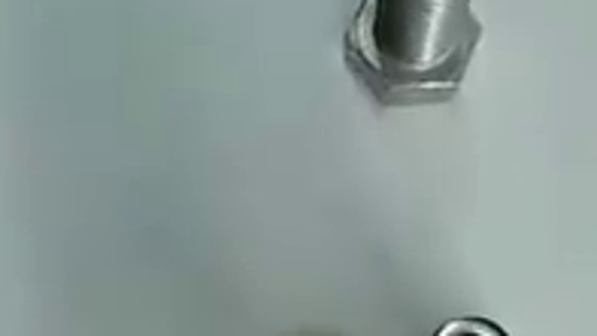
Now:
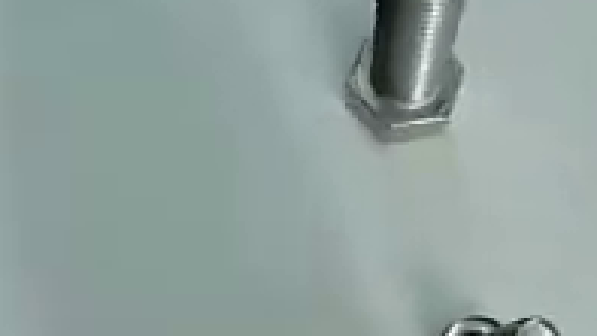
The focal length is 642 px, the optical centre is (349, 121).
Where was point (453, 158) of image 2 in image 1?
[460, 130]
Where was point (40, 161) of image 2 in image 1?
[9, 102]
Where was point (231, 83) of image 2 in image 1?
[221, 26]
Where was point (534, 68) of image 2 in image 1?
[559, 35]
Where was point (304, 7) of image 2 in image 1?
out of view
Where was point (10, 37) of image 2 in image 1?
out of view
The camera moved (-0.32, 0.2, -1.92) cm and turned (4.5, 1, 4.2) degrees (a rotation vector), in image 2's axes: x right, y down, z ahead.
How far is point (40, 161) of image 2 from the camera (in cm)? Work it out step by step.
In image 1: (9, 102)
Lens distortion: too large to triangulate
Depth ≈ 17.2 cm
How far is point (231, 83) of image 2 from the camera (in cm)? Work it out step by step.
In image 1: (221, 26)
Lens distortion: small
Corrected for the turn = (221, 26) rotated by (-4.5, -1, -4.2) degrees = (206, 87)
Disparity in x = 206 − 231 = -25 px
Pixels from centre = 206 − 349 = -143 px
Depth = (focal length × move right − pixels from centre × move ahead) ÷ disparity = (642 × (-0.32) − (-143) × (-1.92)) ÷ (-25) = (-205.44 − 274.56) ÷ (-25) = -480 ÷ (-25) = 19.2 cm
